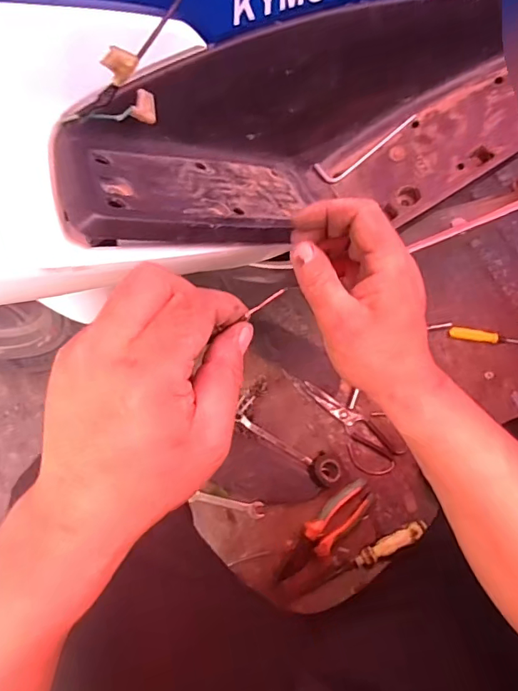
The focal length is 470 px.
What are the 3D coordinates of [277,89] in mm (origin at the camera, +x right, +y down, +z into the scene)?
(16, -224, 411)

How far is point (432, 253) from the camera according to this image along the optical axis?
2.841 ft

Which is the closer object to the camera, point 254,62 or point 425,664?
point 254,62

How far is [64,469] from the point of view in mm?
218

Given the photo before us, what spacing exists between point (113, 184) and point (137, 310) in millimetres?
109

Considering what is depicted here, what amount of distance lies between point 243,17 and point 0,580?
1.282 ft

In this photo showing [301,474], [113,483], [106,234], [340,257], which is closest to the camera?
[113,483]

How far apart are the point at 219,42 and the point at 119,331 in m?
0.251

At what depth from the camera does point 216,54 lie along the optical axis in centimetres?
34.7

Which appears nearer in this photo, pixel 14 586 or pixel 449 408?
pixel 14 586

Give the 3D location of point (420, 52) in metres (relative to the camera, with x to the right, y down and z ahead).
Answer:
(0.168, -0.303, 0.487)

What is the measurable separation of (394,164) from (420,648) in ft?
1.634

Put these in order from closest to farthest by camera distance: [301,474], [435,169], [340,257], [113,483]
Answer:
[113,483]
[340,257]
[435,169]
[301,474]

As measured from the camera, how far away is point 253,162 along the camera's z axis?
0.447m

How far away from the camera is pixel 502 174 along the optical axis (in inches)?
35.49

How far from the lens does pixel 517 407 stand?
831 mm

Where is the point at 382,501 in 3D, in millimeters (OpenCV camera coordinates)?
(213, 267, 808)

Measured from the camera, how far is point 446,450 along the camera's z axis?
1.052ft

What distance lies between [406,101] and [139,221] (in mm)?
407

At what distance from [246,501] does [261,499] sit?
0.026 m

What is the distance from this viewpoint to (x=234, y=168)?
41.5cm

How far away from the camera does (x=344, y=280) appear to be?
37.9cm

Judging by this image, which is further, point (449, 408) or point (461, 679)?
point (461, 679)
